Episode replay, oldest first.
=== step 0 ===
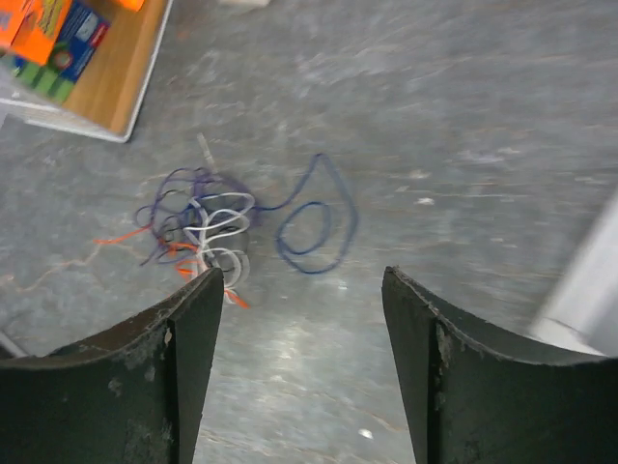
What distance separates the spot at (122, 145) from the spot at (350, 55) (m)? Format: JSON {"estimate_m": 0.291}
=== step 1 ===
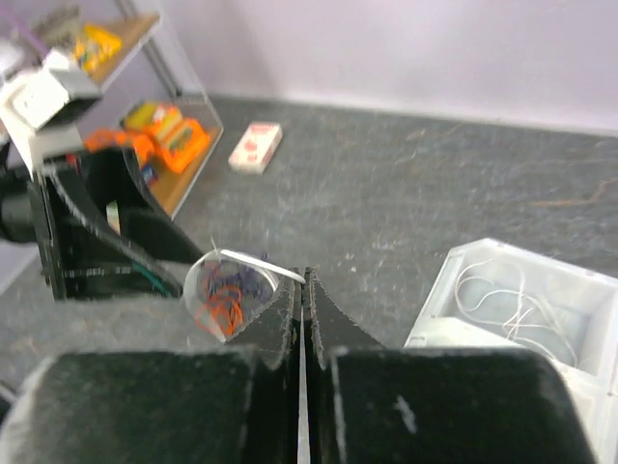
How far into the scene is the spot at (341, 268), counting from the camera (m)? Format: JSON {"estimate_m": 0.554}
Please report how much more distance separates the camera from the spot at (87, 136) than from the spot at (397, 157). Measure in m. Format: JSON {"estimate_m": 0.152}
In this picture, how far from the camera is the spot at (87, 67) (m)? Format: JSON {"estimate_m": 0.544}
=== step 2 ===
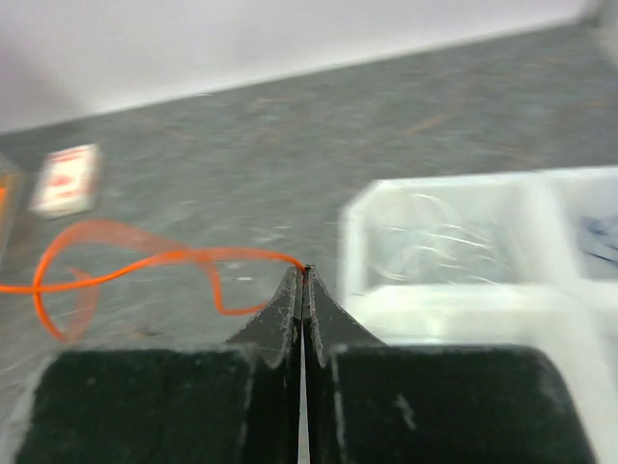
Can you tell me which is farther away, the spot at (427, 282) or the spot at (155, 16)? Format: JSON {"estimate": "spot at (155, 16)"}
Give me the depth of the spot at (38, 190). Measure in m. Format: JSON {"estimate_m": 0.584}
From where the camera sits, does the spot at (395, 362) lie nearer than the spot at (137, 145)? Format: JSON {"estimate": true}
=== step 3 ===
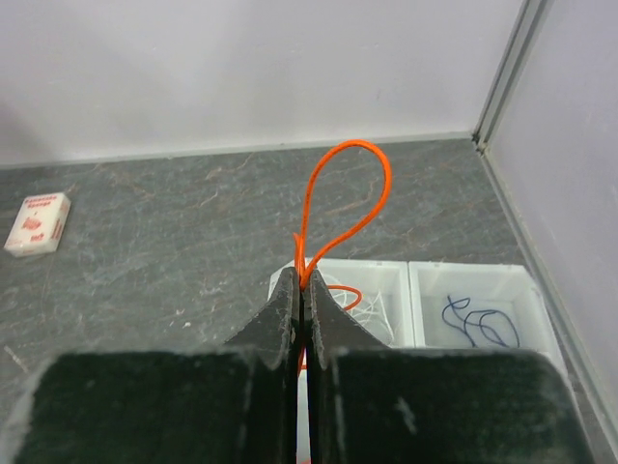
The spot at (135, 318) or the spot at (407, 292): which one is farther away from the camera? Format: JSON {"estimate": "spot at (135, 318)"}
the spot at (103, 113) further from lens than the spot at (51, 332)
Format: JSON {"estimate": true}
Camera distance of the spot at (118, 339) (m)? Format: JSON {"estimate_m": 0.518}
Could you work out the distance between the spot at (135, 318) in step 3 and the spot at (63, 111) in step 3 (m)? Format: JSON {"estimate_m": 0.426}
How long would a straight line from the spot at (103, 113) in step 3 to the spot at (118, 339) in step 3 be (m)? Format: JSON {"estimate_m": 0.421}
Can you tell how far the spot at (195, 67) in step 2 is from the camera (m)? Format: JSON {"estimate_m": 0.624}
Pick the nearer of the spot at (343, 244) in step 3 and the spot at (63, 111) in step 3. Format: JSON {"estimate": "spot at (343, 244) in step 3"}
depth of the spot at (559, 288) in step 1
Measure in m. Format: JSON {"estimate_m": 0.424}
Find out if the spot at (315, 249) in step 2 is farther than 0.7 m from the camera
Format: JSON {"estimate": false}
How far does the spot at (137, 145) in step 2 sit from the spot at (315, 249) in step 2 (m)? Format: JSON {"estimate_m": 0.360}
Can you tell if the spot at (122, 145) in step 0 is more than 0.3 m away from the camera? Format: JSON {"estimate": true}
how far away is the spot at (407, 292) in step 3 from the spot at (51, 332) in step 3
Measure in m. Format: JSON {"estimate_m": 0.494}
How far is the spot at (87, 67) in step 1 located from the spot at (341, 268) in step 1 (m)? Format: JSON {"estimate_m": 0.472}
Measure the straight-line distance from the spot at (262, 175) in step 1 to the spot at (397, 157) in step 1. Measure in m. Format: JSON {"estimate_m": 0.248}
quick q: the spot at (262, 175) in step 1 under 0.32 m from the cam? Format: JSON {"estimate": false}
